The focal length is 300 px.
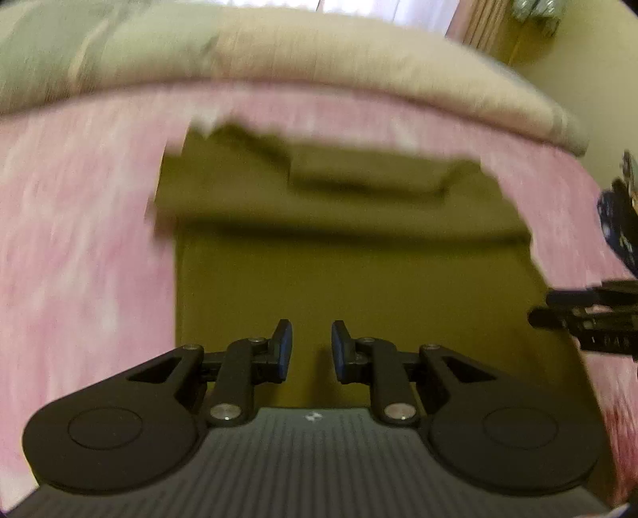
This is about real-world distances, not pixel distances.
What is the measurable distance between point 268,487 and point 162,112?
0.421 metres

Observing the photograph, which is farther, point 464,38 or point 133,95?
point 464,38

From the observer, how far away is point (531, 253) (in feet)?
0.927

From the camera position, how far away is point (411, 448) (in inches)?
1.85

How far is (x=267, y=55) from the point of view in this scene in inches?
15.35

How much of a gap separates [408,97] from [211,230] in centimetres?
46.2

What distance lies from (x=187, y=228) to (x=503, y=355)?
10.63 inches

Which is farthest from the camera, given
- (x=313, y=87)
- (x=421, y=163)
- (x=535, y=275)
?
(x=313, y=87)

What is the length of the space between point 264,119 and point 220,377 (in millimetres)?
346

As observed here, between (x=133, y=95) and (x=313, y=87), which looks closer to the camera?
(x=133, y=95)

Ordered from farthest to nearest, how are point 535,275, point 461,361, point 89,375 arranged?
point 535,275, point 89,375, point 461,361

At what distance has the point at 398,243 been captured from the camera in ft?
0.792

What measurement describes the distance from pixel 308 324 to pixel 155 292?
0.349 ft

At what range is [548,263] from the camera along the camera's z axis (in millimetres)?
278

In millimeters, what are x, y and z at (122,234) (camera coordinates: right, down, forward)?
(-155, -17, 206)

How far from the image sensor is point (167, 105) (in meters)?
0.342

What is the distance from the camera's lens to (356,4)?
3.832 feet

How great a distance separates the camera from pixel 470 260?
0.806 feet

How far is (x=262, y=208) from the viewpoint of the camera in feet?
0.705

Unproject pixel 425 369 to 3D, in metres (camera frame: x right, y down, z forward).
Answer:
(0.037, 0.038, 0.087)

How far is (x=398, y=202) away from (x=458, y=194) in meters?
0.091

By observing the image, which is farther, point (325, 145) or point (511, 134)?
point (511, 134)

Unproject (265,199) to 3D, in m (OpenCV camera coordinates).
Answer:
(-0.036, -0.044, 0.226)
